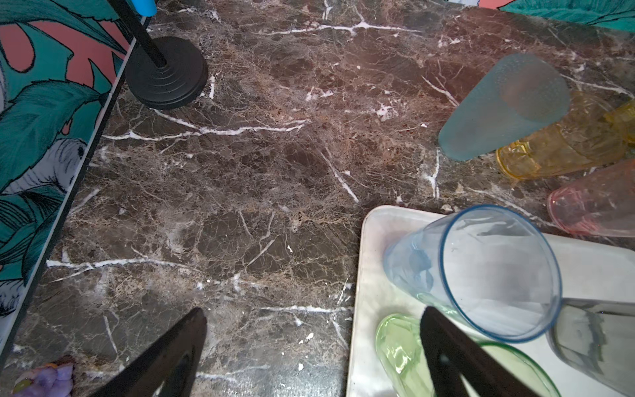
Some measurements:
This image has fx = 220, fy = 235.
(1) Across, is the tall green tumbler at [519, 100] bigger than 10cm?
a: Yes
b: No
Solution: b
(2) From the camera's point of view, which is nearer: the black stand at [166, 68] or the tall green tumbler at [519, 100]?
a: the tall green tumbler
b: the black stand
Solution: a
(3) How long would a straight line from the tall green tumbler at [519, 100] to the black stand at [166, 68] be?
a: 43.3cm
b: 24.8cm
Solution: a
